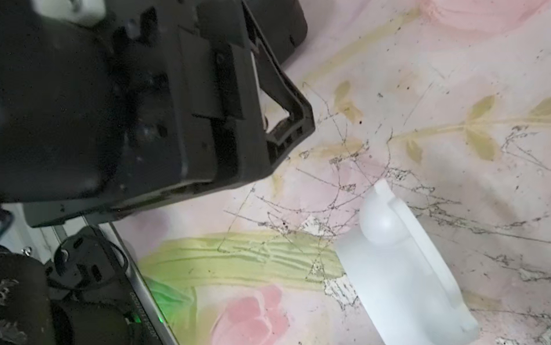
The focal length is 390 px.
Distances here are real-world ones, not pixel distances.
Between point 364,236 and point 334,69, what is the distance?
182 millimetres

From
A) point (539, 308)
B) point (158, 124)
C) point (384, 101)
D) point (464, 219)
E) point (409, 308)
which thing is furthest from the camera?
point (384, 101)

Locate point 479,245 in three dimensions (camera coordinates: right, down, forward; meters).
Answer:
(0.141, 0.046, 0.246)

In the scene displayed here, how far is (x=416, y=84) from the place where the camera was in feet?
1.00

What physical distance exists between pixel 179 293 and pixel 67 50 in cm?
23.7

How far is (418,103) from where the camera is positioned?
0.979 feet

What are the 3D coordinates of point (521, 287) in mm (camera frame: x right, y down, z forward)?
(162, 70, 227)

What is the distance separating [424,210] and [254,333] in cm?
15.3

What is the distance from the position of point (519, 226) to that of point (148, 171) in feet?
0.76

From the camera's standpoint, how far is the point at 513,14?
0.947ft

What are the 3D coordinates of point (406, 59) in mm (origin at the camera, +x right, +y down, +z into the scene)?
(110, -87, 315)

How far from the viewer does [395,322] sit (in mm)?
176

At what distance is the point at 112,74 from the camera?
142 millimetres

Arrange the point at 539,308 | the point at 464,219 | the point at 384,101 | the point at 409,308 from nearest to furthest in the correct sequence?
the point at 409,308, the point at 539,308, the point at 464,219, the point at 384,101

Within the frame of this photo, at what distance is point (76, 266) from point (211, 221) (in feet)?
0.39

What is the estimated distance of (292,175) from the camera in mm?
324

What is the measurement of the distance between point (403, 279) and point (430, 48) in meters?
0.21

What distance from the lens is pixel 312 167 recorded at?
1.045 feet

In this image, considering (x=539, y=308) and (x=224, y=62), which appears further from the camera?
(x=539, y=308)

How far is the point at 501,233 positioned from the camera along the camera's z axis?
0.795ft

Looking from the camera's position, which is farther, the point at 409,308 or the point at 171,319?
the point at 171,319

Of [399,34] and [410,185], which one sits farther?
[399,34]

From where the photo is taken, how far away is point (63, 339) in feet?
0.91
